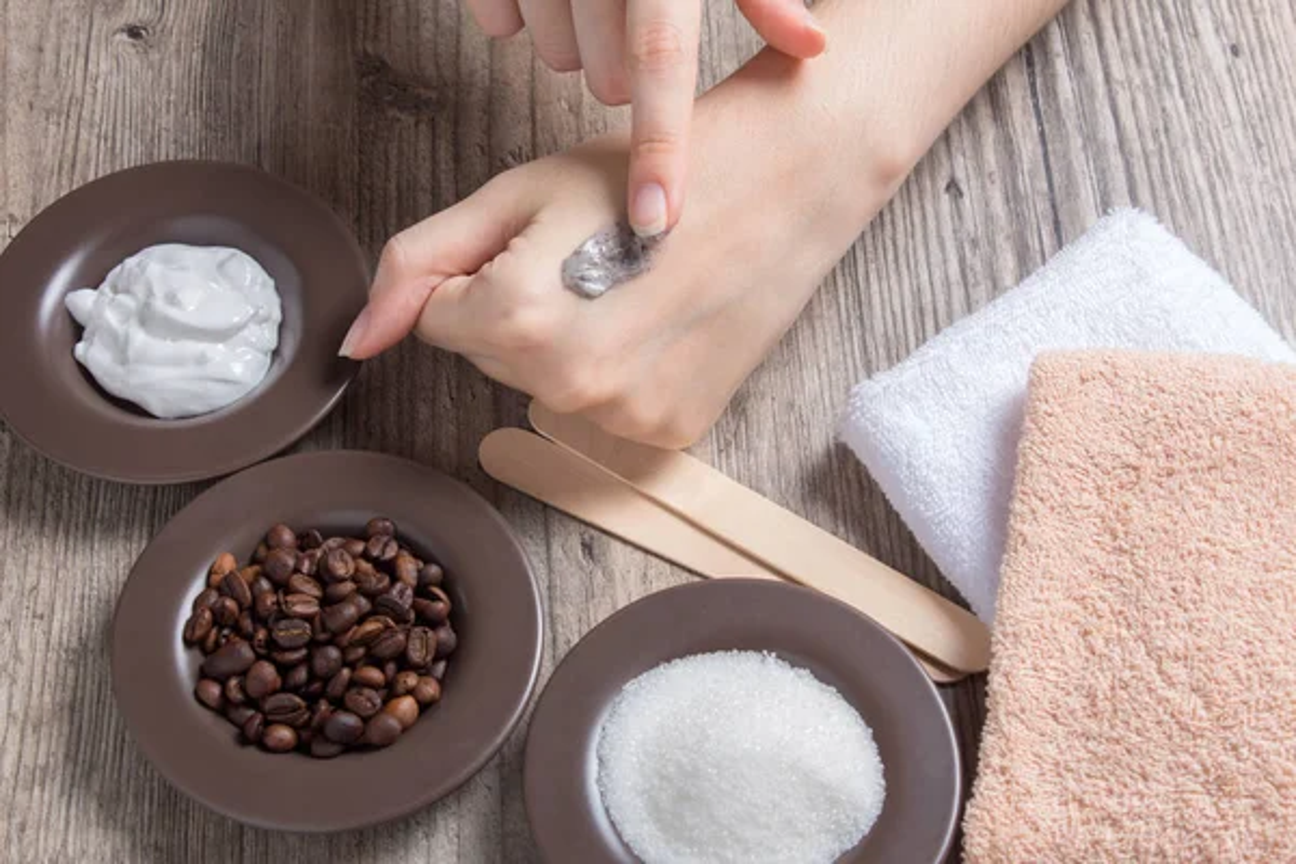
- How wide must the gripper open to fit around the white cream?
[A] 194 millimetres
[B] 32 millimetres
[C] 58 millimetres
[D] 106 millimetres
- C
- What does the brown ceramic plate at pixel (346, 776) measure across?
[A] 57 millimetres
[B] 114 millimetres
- B
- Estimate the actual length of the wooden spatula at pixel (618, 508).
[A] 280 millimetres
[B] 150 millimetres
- B
